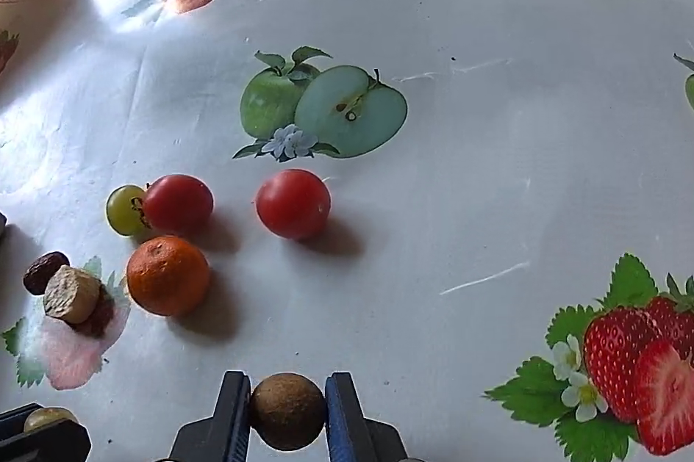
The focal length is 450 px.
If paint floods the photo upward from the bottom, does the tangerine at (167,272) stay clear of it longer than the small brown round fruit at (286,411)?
yes
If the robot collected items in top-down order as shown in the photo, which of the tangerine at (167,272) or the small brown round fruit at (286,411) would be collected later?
the small brown round fruit
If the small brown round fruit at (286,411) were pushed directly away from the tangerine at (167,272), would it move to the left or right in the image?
right
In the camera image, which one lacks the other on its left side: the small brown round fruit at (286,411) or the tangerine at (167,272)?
the tangerine
